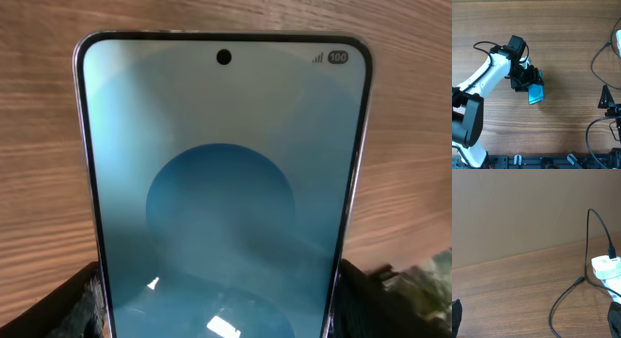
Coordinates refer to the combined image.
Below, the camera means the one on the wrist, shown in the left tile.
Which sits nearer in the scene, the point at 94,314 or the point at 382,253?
the point at 94,314

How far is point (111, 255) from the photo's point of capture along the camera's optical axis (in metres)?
0.087

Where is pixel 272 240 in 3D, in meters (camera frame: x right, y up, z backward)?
(0.013, -0.021, -0.087)

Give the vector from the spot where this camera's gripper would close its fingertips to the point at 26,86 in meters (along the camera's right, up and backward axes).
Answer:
(-0.063, 0.062, -0.005)

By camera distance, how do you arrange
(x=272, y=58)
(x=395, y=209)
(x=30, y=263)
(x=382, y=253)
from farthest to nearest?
(x=382, y=253) > (x=395, y=209) > (x=30, y=263) > (x=272, y=58)

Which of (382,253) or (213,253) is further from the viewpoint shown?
(382,253)

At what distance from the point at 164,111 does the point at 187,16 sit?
0.057 metres

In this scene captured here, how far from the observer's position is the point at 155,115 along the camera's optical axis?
0.245ft

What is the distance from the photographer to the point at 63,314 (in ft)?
0.225

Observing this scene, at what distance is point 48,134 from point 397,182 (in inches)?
11.79

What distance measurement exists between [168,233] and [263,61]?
5.2 cm

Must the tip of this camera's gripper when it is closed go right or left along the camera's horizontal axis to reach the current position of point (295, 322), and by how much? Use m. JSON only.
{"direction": "right", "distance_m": 0.025}

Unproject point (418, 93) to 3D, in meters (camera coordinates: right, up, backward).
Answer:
(0.139, 0.055, -0.222)

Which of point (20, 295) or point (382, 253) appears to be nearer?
point (20, 295)

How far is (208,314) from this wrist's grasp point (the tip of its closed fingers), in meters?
0.012

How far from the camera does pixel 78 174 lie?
12.8 centimetres

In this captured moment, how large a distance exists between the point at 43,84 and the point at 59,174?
38 mm

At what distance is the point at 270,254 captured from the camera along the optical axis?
0.089 meters

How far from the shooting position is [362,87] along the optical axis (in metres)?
0.074

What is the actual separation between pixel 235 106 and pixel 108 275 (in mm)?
61

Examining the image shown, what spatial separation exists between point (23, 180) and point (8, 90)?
38 millimetres

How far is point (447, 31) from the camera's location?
0.195 meters

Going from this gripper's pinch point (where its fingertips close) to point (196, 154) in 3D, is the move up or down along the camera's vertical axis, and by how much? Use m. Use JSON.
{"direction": "up", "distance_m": 0.038}

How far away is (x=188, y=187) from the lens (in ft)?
0.267

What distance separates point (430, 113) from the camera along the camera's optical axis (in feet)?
0.819

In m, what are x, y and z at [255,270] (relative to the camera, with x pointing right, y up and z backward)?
(0.009, -0.030, -0.091)

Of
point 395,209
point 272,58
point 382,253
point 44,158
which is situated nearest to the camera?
point 272,58
